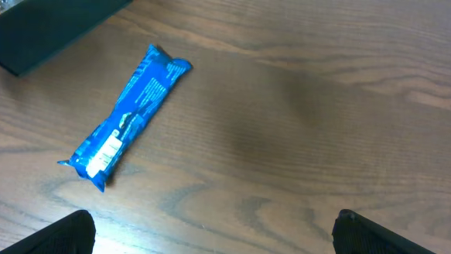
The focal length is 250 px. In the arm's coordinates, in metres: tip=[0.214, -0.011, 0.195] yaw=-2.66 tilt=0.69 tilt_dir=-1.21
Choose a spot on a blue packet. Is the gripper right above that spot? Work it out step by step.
Blue packet: pixel (160, 70)
Going straight down, the gripper lands at: (193, 212)
Error right in the image ≈ -0.043 m
Error up in the image ≈ 0.157 m
Image right, in the arm's axes = (cos(yaw), sin(yaw)) = (cos(-2.66), sin(-2.66)) = (-0.886, -0.463)
Image up, in the arm's axes = (-sin(yaw), cos(yaw)) = (0.463, -0.886)
Move = error right · image right + error up · image up = -0.043 · (-0.886, -0.463) + 0.157 · (0.463, -0.886) = (0.111, -0.119) m
Goal = tip + move = (0.214, -0.011) + (0.111, -0.119) = (0.325, -0.130) m
Length of the move = √(0.111² + (-0.119)²) = 0.163 m
Lined up (within 0.02 m)? 0.163 ≥ 0.02, so no
